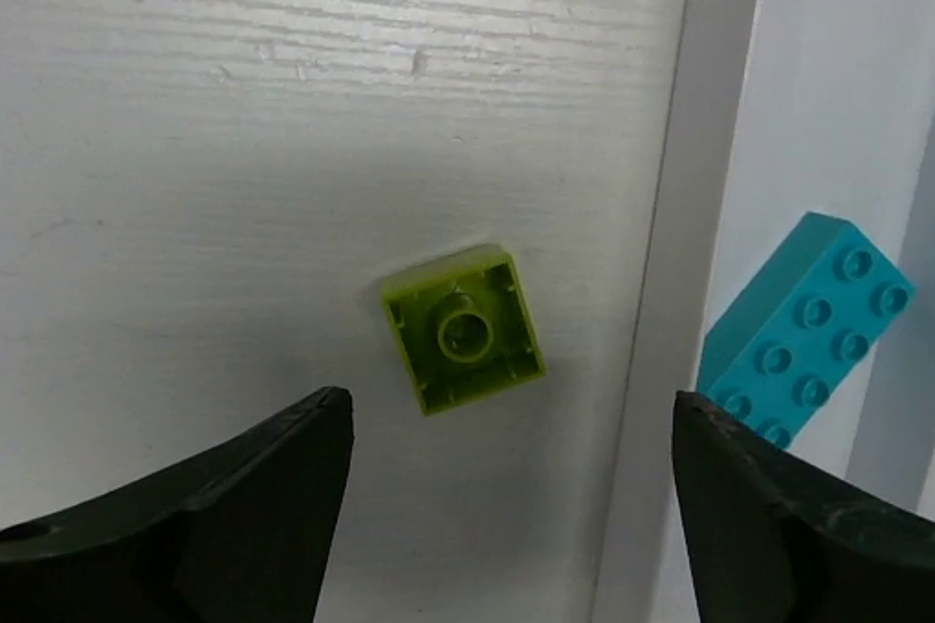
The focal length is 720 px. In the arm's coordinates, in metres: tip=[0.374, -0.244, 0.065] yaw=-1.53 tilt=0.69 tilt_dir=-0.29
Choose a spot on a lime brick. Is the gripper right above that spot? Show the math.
Lime brick: pixel (462, 327)
Spot straight below the gripper: (484, 370)
Error right in the picture ~ -0.005 m
Error up in the picture ~ 0.010 m
Picture right, in the arm's axes = (cos(yaw), sin(yaw)) = (cos(-1.53), sin(-1.53)) = (0.041, -0.999)
Picture up, in the arm's axes = (-sin(yaw), cos(yaw)) = (0.999, 0.041)
Move = error right * picture right + error up * picture up = -0.005 * (0.041, -0.999) + 0.010 * (0.999, 0.041) = (0.010, 0.005) m
Target = tip + move = (0.374, -0.244) + (0.010, 0.005) = (0.384, -0.239) m
Distance to move = sqrt(0.010**2 + 0.005**2) = 0.011 m
Lined up (within 0.02 m)? 0.011 < 0.02, so yes
